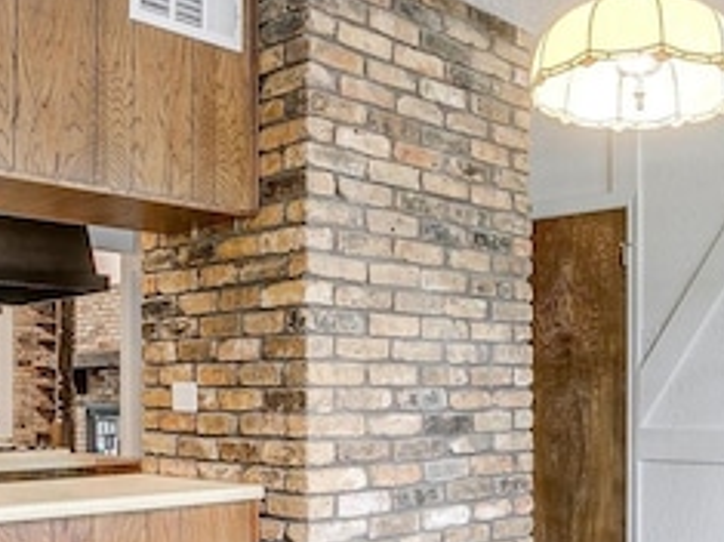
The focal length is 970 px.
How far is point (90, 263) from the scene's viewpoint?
4.73 metres

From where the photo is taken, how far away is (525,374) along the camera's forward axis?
3366 millimetres

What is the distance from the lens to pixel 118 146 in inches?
107

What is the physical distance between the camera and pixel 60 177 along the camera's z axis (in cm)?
260

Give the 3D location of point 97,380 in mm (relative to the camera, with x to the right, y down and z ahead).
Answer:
(-1797, 788, 6982)

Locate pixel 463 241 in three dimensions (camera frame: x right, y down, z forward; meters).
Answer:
(0.35, -0.09, 3.21)

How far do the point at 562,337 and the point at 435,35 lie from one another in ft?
6.20

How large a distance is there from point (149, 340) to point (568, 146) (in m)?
2.18

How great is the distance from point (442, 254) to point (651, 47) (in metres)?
1.60

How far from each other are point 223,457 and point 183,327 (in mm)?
461

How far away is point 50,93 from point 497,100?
1.45 m

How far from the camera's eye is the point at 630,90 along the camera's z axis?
203 centimetres

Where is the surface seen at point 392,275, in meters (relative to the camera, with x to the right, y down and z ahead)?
(0.10, 0.02, 2.97)

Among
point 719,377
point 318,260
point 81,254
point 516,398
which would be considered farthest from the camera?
point 81,254

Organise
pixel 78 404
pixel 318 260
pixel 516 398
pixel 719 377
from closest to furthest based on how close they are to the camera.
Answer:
pixel 318 260 → pixel 516 398 → pixel 719 377 → pixel 78 404

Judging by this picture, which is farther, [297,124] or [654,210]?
[654,210]

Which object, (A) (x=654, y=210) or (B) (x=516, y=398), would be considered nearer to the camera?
(B) (x=516, y=398)

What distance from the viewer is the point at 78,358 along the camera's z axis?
6.90 meters

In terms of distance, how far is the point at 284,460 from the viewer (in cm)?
275

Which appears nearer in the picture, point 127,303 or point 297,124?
point 297,124

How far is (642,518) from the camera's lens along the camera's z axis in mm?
4150

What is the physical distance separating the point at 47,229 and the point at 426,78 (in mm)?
2250

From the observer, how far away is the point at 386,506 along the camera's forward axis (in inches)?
112
